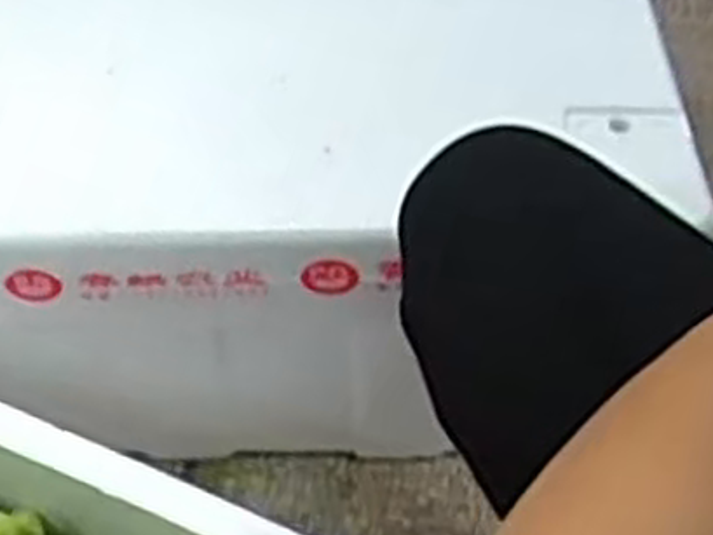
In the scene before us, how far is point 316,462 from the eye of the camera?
0.991m

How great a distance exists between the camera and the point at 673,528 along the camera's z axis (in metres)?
0.391

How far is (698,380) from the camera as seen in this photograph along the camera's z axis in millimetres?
409

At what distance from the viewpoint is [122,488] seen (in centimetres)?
71.4

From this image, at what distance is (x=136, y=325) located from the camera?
0.865m

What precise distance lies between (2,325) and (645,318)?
0.456 metres

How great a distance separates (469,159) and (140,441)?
1.491ft

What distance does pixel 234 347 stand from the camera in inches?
35.22

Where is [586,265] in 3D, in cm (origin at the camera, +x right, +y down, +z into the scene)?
(11.6, -0.1, 63.0)

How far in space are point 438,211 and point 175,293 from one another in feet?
0.869

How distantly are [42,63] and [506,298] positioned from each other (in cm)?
47.3

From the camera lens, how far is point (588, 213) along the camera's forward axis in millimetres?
626

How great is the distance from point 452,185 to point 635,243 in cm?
9.5

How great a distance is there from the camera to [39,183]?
2.754 feet

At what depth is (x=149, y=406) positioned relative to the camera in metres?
0.951

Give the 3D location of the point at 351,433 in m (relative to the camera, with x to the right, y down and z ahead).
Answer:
(-0.005, 0.128, 0.984)

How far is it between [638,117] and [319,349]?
278 millimetres

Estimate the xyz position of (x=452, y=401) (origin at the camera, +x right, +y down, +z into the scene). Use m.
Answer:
(0.049, 0.068, 0.651)
